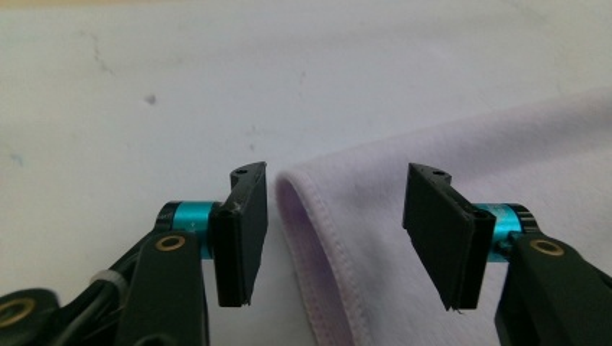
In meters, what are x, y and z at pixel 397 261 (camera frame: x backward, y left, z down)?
(-0.108, -0.031, 0.031)

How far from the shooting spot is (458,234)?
0.073 m

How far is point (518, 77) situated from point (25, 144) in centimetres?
28.6

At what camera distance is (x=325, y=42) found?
0.207 meters

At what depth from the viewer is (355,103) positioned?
17.7 centimetres

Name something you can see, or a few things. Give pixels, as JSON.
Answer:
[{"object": "cloth", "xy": [318, 238]}]

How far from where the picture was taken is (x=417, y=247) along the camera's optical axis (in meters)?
0.095

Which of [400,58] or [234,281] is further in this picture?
[400,58]

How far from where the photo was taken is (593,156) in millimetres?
180

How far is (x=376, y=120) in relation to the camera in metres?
0.172

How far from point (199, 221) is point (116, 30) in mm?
169

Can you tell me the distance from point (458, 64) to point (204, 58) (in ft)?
0.548

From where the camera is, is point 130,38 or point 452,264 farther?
point 130,38

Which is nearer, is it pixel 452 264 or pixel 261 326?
pixel 452 264

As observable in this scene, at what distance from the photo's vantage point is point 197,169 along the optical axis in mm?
139

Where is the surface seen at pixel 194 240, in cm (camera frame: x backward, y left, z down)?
(-6.8, 2.4, 1.5)

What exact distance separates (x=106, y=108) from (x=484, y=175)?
19.1 cm

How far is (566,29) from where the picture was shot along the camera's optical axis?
0.877 ft
